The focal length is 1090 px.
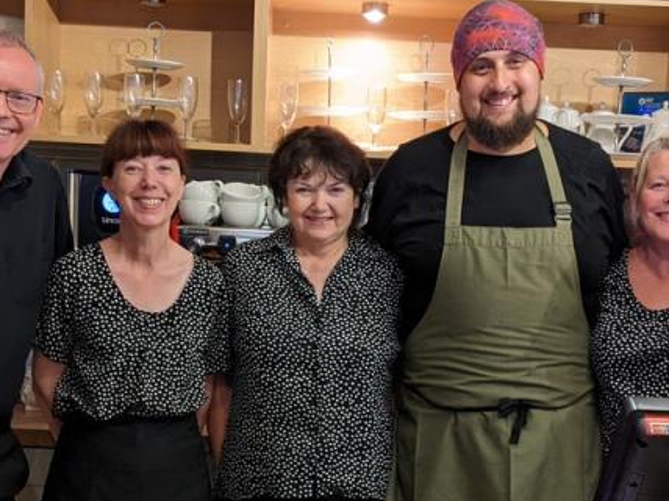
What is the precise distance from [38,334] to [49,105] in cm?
129

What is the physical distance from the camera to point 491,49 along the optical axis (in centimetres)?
234

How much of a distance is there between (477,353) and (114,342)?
759mm

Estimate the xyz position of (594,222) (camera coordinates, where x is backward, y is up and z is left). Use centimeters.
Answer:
(-236, 6, -56)

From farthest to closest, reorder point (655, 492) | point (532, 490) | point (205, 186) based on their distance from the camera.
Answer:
point (205, 186) → point (532, 490) → point (655, 492)

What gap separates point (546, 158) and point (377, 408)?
65 cm

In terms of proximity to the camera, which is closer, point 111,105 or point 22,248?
point 22,248

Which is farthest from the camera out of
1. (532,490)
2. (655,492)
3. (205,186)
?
(205,186)

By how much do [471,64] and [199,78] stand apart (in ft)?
5.34

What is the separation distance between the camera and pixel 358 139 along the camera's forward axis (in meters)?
3.61

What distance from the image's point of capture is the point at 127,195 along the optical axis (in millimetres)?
2299

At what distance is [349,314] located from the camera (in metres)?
2.30

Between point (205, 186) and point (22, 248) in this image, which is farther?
point (205, 186)

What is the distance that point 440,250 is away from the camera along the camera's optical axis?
235 cm

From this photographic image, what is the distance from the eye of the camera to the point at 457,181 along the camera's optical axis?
237cm

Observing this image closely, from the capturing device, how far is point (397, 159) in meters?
2.50

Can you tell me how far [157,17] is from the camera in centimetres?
378

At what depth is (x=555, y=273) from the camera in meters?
2.30

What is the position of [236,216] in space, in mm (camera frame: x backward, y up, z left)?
(-3289, 100, 293)

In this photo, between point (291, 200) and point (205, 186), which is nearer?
point (291, 200)

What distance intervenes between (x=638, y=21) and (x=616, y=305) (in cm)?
170

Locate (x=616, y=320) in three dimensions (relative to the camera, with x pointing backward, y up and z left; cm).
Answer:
(-227, -15, -59)

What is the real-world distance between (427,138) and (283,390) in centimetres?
68
